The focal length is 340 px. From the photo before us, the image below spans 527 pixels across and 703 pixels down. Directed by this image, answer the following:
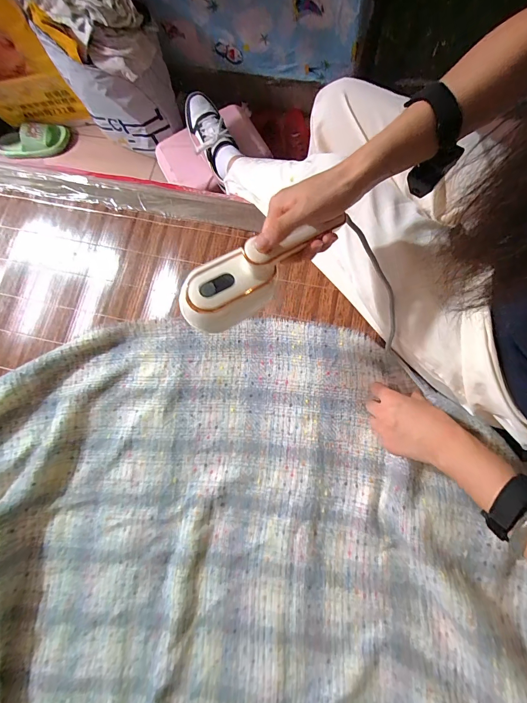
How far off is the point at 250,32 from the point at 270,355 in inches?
34.04

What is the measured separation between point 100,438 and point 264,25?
3.256ft

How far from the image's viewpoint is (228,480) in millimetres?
563

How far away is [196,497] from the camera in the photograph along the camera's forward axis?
1.844ft

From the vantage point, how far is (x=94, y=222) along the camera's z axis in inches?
25.05

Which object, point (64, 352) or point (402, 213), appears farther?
point (64, 352)

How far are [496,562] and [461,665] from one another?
0.136 metres

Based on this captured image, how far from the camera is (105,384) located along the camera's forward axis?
23.54 inches

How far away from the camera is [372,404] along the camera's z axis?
0.502m

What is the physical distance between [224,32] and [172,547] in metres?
1.168

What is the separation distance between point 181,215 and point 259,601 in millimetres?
621

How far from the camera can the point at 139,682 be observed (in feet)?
1.824

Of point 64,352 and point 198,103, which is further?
point 198,103

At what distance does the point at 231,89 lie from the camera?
3.272 ft

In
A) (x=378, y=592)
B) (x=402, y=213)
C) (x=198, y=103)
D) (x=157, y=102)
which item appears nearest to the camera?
(x=402, y=213)

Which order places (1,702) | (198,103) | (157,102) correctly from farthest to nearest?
(157,102)
(198,103)
(1,702)

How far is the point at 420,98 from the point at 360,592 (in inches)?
24.38

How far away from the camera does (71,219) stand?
2.111ft

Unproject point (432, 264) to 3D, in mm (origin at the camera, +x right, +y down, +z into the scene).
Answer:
(222, -116, 415)

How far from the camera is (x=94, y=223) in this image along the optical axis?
0.637 metres

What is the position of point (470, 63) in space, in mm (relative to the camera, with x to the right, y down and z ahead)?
(202, -281, 278)

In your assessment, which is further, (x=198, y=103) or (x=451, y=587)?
(x=198, y=103)

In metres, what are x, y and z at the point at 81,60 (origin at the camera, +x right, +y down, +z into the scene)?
(-0.446, -0.723, 0.792)
